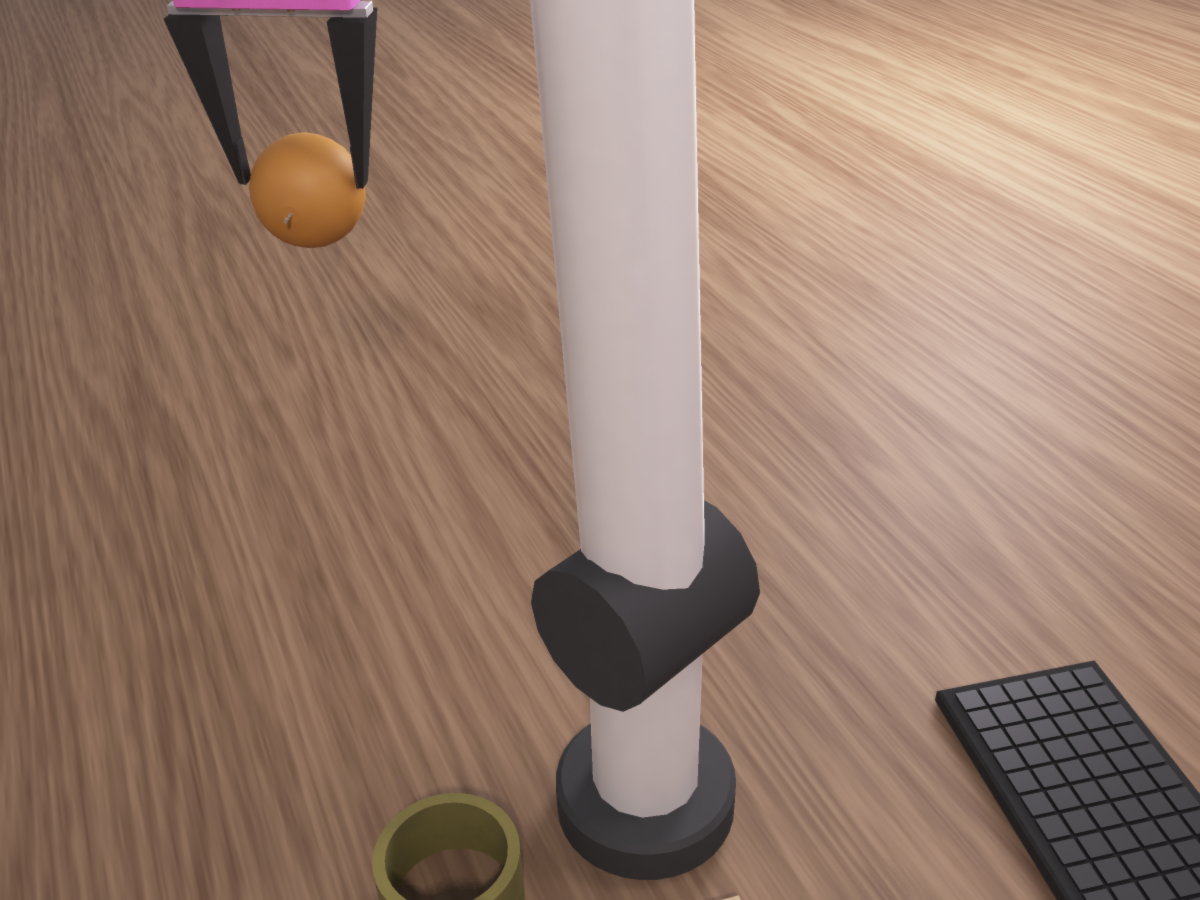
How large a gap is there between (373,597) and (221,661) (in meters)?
0.13

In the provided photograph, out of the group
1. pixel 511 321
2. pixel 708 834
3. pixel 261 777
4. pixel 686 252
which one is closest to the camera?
pixel 686 252

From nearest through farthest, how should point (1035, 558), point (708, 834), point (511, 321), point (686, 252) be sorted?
point (686, 252) < point (708, 834) < point (1035, 558) < point (511, 321)

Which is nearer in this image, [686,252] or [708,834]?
[686,252]

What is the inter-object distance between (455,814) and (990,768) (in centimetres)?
36.8

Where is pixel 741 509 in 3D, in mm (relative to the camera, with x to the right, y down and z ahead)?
(129, 54, 1076)

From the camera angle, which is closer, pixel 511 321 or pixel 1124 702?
pixel 1124 702

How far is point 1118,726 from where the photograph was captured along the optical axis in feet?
2.76

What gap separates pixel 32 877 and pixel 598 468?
0.49 m

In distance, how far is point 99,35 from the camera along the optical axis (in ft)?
7.72

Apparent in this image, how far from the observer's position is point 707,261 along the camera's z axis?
4.870ft

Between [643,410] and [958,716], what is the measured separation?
0.41 m

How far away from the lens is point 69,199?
1688 millimetres

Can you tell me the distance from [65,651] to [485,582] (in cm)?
34.0

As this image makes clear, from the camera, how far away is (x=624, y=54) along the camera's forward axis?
0.49 m

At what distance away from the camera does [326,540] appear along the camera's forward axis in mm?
1053

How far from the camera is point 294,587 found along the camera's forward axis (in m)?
1.00

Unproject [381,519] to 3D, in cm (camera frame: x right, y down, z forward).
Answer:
(-20.0, 6.4, 107.6)

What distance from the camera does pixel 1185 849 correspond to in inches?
29.72

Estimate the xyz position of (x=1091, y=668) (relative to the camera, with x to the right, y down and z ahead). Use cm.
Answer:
(36.9, 16.4, 88.4)

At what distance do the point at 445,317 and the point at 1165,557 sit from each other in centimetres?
80.2

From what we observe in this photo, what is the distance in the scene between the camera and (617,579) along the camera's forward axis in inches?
25.42
